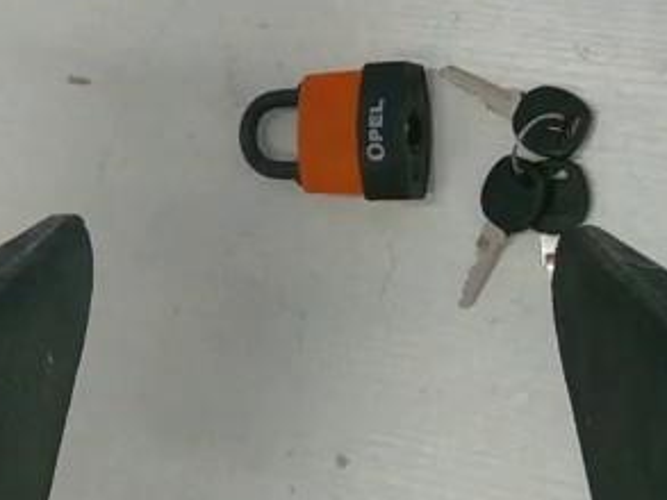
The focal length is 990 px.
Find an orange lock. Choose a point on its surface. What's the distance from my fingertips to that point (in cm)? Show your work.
Where the fingertips would meet: pixel (318, 240), depth ≈ 14.9 cm
Orange lock: pixel (363, 107), depth ≈ 32.5 cm
Forward = object depth - fingertip depth = 32.5 - 14.9 = 17.6 cm
Right of the fingertips ≈ 1.1 cm
Down from the fingertips ≈ -2.2 cm
Straight-line distance = sqrt(forward^2 + right^2 + down^2) = sqrt(17.6^2 + 1.1^2 + (-2.2)^2) = 17.8 cm
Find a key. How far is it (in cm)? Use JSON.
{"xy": [517, 182], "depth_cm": 31.6}
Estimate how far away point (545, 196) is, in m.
0.312
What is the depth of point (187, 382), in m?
0.377
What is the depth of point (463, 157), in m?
0.333
